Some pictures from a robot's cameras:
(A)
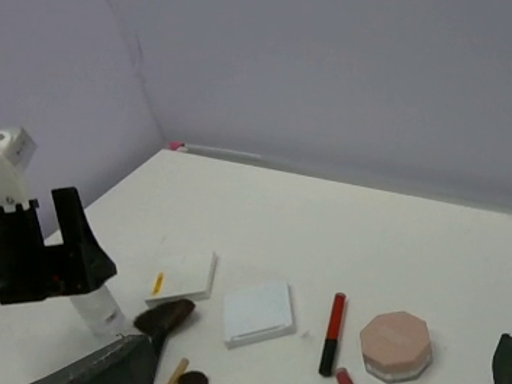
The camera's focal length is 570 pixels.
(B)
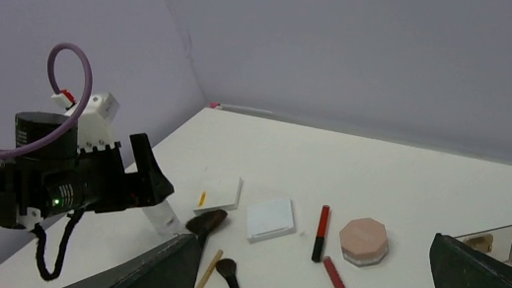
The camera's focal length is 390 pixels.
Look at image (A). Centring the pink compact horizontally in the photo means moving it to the left.
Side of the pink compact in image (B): right.
